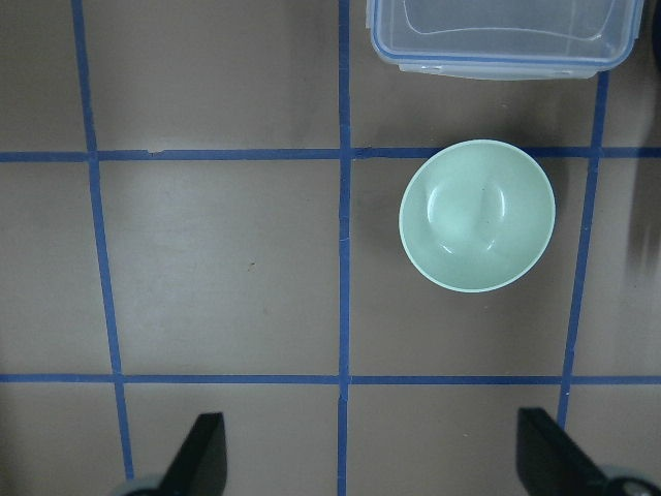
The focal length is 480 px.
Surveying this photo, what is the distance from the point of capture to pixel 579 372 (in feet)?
1.675

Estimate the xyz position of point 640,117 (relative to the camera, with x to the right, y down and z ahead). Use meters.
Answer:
(0.289, -0.123, 0.449)

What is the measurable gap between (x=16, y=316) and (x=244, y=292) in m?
0.246

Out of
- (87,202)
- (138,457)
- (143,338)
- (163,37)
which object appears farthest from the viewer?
(138,457)

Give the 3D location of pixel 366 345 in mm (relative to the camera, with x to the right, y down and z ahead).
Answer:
(35, 103, 508)

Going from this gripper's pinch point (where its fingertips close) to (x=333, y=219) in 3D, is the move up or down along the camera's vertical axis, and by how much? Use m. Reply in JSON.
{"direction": "up", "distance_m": 0.086}

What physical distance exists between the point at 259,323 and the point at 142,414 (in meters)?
0.174

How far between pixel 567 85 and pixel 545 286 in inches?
7.70

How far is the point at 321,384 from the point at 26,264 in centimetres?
33.2

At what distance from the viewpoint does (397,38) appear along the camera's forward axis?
0.365 meters

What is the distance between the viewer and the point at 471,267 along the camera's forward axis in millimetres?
460

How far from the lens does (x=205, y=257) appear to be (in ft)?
1.604

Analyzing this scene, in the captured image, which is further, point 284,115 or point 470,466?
point 470,466

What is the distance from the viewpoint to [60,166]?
469 mm

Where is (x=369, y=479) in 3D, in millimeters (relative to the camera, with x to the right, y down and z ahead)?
(42, 264, 546)

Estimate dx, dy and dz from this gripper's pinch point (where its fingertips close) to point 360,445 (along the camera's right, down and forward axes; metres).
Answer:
(0.020, 0.163, 0.376)

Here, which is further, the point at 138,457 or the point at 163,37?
the point at 138,457

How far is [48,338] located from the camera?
51.3 cm

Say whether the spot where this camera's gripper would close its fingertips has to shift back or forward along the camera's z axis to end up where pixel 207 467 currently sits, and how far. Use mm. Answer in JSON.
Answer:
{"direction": "back", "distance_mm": 36}

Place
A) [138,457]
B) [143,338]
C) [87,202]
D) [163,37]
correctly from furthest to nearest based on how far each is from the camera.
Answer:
[138,457] → [143,338] → [87,202] → [163,37]

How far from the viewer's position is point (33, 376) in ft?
1.721

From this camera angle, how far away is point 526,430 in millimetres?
138

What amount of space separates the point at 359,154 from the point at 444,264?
0.133m

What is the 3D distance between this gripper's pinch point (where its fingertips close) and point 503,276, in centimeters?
31.7

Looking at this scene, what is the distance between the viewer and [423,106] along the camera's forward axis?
45.1cm

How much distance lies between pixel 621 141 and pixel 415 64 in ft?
0.746

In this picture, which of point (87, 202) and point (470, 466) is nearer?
point (87, 202)
